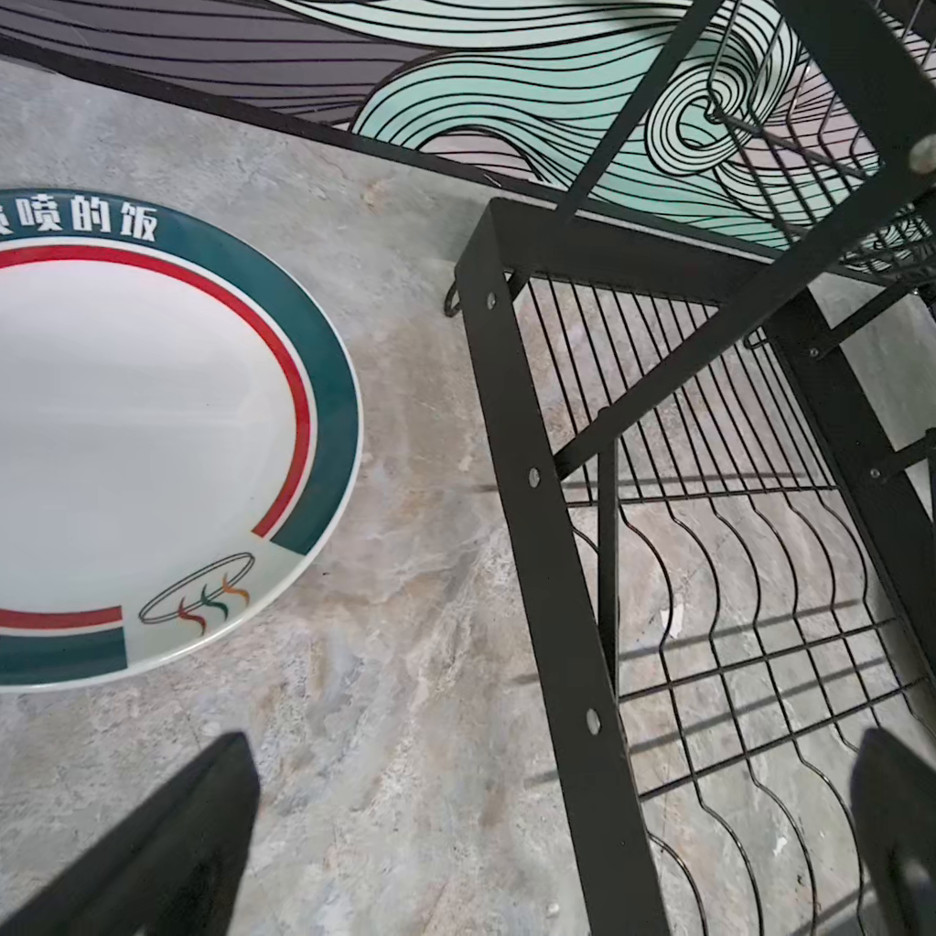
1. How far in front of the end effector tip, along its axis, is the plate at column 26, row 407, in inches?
5.9 inches
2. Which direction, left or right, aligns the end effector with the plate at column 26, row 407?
left
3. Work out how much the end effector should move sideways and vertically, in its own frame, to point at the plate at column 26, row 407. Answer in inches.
left 8.0 inches and down 0.9 inches
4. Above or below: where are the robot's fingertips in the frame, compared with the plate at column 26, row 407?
below
